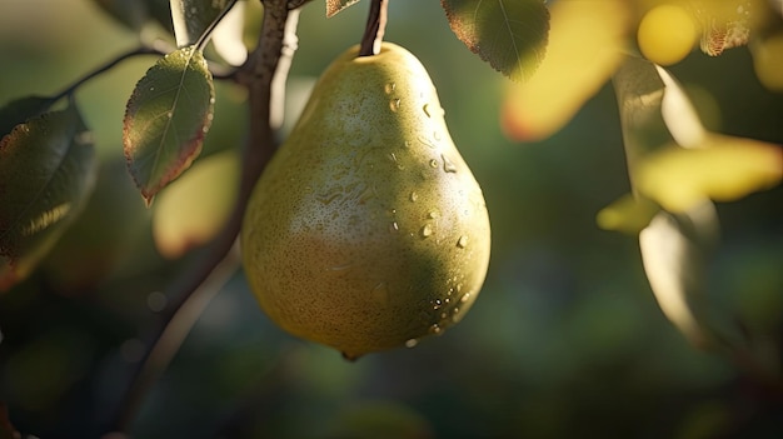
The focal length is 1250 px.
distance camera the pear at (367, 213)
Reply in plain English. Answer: The estimated depth of the pear at (367, 213) from the camera is 0.353 metres.
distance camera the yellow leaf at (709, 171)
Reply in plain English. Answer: The estimated depth of the yellow leaf at (709, 171) from the camera is 0.473 metres.
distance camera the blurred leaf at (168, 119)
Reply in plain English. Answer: The estimated depth of the blurred leaf at (168, 119) from the camera is 0.335 metres.
